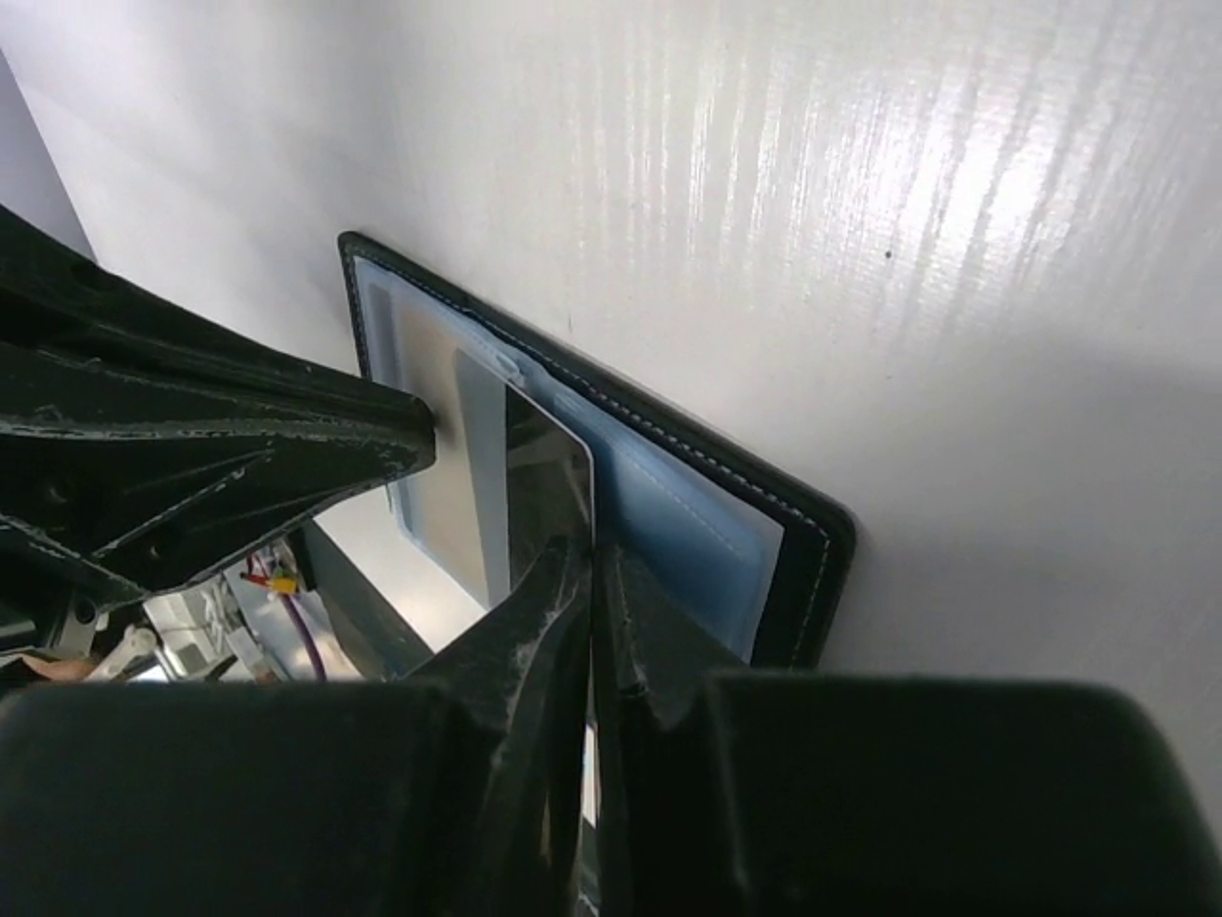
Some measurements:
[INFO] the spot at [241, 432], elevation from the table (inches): 2.0
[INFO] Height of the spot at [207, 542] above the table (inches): 2.6
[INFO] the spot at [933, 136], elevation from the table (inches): 0.0
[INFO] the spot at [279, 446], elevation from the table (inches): 1.7
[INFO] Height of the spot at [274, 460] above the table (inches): 1.8
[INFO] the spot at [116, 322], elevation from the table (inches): 2.5
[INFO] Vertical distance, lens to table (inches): 3.3
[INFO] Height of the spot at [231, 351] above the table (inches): 1.8
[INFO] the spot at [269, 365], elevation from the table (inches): 1.5
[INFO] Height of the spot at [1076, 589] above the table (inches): 0.0
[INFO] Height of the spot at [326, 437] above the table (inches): 1.4
